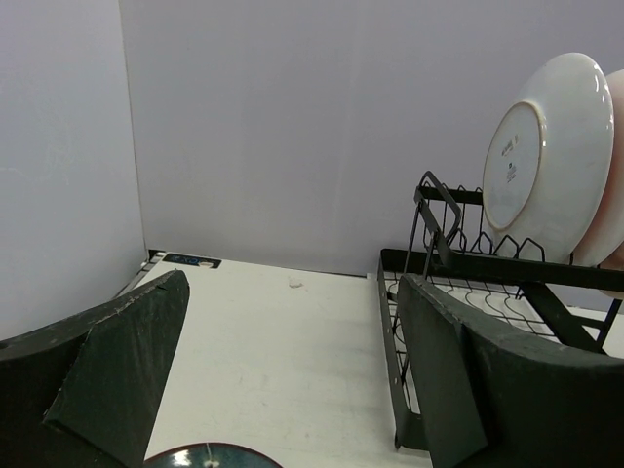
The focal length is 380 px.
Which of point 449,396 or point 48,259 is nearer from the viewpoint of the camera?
point 449,396

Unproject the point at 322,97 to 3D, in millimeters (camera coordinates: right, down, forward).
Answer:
(30, -235, 643)

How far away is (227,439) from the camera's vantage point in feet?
1.36

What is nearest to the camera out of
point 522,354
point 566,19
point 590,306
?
point 522,354

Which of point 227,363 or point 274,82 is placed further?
point 274,82

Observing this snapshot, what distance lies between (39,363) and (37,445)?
0.02 meters

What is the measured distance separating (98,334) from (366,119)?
62.8cm

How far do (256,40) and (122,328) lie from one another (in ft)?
2.02

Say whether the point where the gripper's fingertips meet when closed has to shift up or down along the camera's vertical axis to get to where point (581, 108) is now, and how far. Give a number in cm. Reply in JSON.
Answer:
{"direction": "up", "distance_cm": 11.9}

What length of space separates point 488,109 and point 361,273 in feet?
1.24

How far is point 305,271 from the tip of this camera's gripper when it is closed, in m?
0.60

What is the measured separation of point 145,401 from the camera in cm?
11.2

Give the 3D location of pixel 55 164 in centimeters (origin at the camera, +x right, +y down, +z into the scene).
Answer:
(-33.6, -9.9, 51.0)

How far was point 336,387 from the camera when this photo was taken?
1.622ft

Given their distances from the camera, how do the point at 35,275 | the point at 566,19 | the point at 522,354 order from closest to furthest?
the point at 522,354 < the point at 35,275 < the point at 566,19

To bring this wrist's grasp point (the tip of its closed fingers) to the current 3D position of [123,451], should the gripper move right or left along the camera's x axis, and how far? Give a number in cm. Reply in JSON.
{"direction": "left", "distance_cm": 4.2}

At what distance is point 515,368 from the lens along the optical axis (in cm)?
6.5

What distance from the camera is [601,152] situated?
0.925 ft

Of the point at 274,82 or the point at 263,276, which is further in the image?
the point at 263,276

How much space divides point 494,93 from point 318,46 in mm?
298

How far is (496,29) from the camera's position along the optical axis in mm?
582

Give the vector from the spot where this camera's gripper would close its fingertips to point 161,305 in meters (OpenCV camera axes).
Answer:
(-0.041, 0.005, -0.025)

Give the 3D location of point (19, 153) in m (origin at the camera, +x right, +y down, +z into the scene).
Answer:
(-0.341, -0.101, 0.452)

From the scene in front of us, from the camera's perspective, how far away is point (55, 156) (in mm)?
509

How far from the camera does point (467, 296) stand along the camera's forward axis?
0.70m

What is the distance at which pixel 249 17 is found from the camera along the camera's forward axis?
597 mm

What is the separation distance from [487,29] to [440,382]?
0.65 metres
